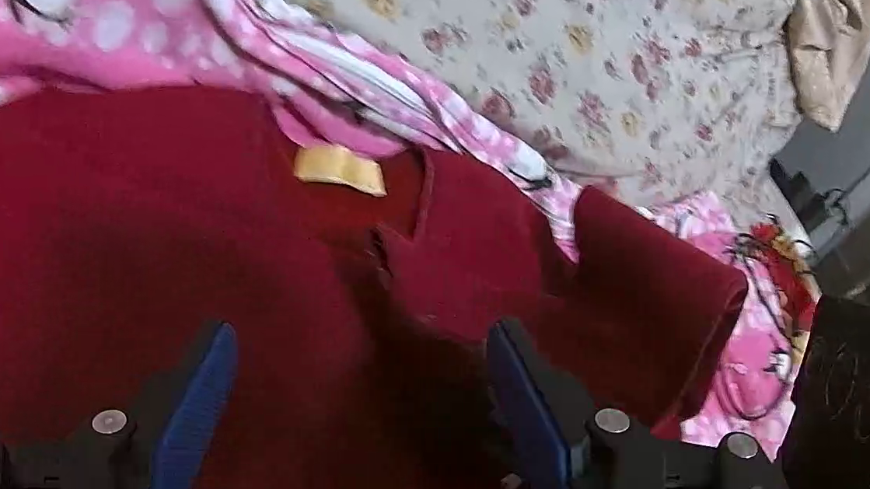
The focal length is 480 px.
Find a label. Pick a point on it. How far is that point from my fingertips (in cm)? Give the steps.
Where the fingertips would meet: at (363, 326), depth ≈ 13.1 cm
Label: at (338, 172), depth ≈ 23.9 cm
Forward = object depth − fingertip depth = 23.9 − 13.1 = 10.8 cm
Right of the fingertips ≈ -1.3 cm
Down from the fingertips ≈ -5.0 cm
Total distance = √(forward² + right² + down²) = √(10.8² + (-1.3)² + (-5.0)²) = 12.0 cm
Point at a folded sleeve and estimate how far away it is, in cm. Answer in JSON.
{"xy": [464, 256], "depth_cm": 25.4}
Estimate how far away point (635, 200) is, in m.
0.388
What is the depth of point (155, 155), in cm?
18.6
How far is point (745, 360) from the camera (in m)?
0.324
